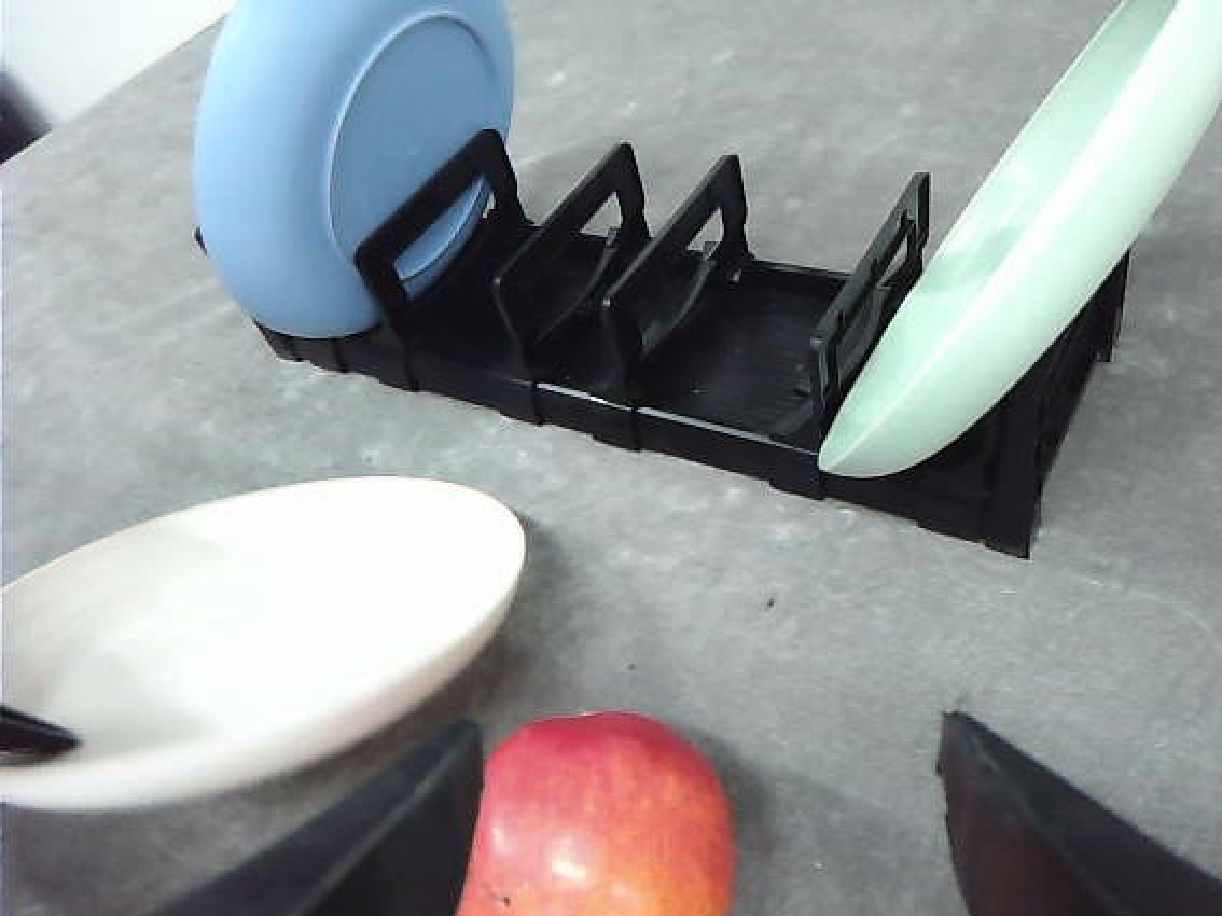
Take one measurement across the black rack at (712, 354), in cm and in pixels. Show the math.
True span: about 12.9 cm
Opposite edges: (657, 451), (736, 157)
Span in the image = sqrt((736 - 657)^2 + (451 - 157)^2) = 304 px
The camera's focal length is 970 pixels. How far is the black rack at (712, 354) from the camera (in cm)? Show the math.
Distance from the camera = focal length * true span / span in the image = 970 * 12.9 / 304 = 41.2 cm
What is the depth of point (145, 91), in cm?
79.8
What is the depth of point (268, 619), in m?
0.371
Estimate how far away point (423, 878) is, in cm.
10.3
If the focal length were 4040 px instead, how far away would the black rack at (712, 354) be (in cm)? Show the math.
Distance from the camera = focal length * true span / span in the image = 4040 * 12.9 / 304 = 171.4 cm
